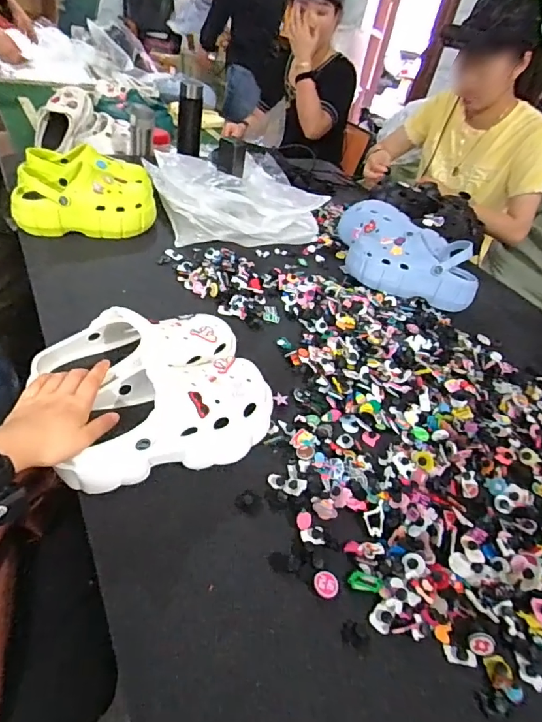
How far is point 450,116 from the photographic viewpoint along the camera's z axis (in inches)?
49.55

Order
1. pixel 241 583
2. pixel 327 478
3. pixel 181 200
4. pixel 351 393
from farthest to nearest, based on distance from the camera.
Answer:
pixel 181 200 > pixel 351 393 > pixel 327 478 > pixel 241 583

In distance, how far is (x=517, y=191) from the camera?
117.0 cm

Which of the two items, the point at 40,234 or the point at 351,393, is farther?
the point at 40,234

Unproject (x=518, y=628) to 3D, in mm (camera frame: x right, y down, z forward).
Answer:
(252, 272, 458)

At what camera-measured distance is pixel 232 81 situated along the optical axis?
2.18 metres

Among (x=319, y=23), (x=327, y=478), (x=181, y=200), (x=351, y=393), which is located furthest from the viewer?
(x=319, y=23)

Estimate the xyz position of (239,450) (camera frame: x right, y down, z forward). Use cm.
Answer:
(-3.8, 10.7, 54.1)

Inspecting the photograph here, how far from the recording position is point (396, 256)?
884 mm

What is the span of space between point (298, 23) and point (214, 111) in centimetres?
55.9

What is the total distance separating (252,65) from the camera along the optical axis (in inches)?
82.85

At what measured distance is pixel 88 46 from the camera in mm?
2179

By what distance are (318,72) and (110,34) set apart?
3.755ft

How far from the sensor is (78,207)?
0.86 m

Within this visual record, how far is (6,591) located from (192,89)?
3.832 ft

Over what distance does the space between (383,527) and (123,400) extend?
0.34m

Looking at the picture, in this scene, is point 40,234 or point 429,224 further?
point 429,224

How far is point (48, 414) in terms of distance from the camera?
440 mm

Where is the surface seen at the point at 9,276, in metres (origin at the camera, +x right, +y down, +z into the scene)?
(-0.725, -0.234, 1.249)

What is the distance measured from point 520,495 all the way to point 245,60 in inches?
88.35

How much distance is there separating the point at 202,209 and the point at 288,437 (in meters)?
0.53

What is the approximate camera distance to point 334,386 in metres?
0.68
